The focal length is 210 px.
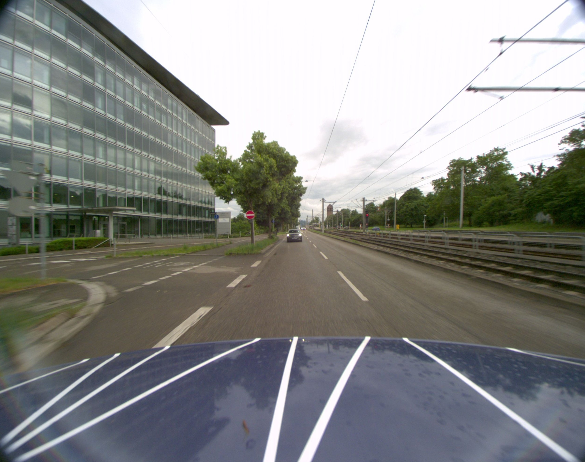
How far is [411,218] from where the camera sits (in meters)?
77.1

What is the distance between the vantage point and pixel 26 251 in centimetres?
1749

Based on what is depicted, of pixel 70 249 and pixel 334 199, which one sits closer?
pixel 70 249

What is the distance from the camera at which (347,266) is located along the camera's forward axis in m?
7.96

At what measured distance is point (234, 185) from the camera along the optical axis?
13.8 metres

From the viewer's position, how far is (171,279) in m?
7.61

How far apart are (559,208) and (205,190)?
60.0 m

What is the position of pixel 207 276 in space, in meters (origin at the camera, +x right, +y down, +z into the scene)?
(-3.13, 1.68, 7.91)

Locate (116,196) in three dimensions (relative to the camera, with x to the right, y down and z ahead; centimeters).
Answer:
(-2655, -525, 3276)

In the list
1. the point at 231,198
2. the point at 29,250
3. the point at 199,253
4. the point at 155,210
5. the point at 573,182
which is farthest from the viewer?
the point at 155,210

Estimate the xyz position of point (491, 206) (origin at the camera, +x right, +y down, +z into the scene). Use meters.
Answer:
(30.85, -3.79, 32.51)

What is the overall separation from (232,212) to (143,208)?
14937 millimetres

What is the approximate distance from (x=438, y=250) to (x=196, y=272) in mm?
12611

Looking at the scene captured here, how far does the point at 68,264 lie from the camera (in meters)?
12.5

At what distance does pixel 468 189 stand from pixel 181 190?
6041 centimetres

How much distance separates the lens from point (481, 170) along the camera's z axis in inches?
1642

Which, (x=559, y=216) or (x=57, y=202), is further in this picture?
(x=57, y=202)

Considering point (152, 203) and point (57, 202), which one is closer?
point (57, 202)

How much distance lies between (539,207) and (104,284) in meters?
42.3

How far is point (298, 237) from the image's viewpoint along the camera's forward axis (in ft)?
76.0

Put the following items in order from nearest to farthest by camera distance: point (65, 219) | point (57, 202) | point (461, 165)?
1. point (57, 202)
2. point (65, 219)
3. point (461, 165)

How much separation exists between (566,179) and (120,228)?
54.9 m

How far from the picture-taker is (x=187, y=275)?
832 centimetres
